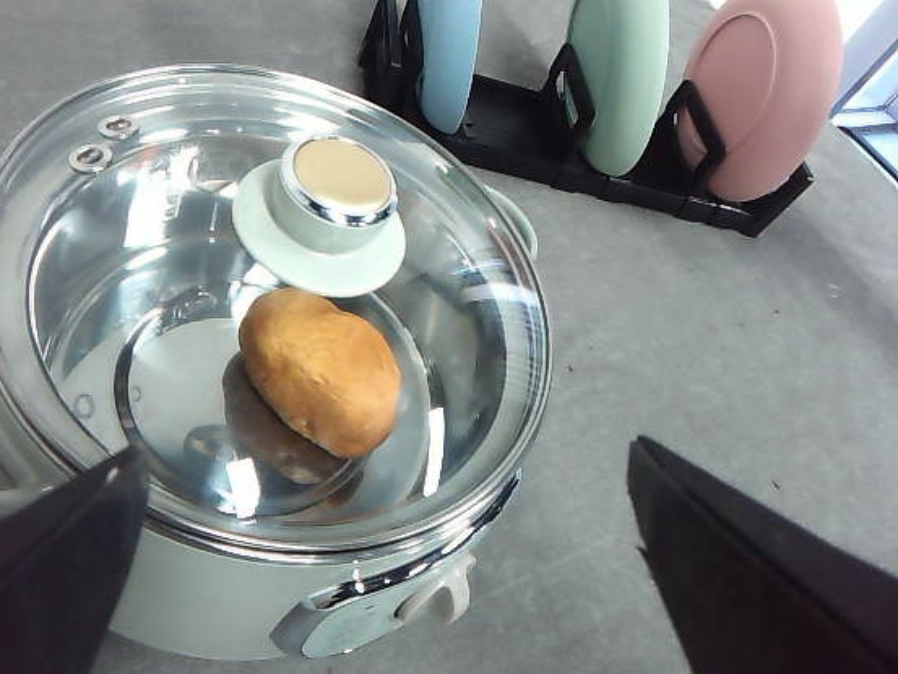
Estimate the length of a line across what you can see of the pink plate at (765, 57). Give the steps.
True size ≈ 12.5 cm
Edges: (705, 98), (840, 69)
Apparent size = √((840 − 705)² + (98 − 69)²) = 138 px
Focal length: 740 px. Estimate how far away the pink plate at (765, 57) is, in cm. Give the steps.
Depth = focal length × true size ÷ apparent size = 740 × 12.5 ÷ 138 = 67.0 cm
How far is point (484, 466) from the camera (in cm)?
29.8
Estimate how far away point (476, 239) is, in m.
0.388
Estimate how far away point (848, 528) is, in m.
0.530
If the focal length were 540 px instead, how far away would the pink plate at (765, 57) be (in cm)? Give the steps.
Depth = focal length × true size ÷ apparent size = 540 × 12.5 ÷ 138 = 48.9 cm
